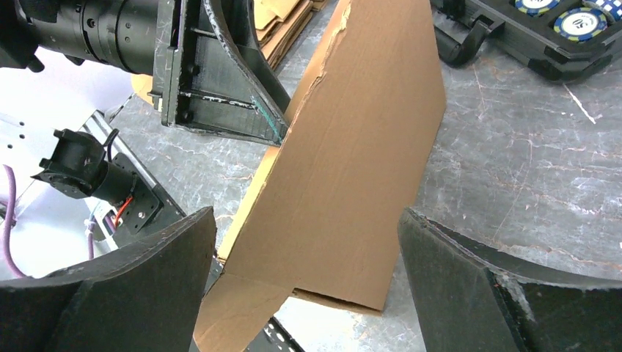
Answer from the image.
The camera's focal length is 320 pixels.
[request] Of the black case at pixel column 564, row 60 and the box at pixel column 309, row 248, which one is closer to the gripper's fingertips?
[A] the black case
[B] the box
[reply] [B] the box
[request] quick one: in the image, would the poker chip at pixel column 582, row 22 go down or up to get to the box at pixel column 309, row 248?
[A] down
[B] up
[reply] [A] down
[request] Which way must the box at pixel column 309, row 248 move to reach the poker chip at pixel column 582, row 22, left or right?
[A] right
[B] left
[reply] [A] right
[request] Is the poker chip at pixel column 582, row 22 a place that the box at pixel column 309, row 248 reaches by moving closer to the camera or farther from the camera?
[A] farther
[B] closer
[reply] [A] farther
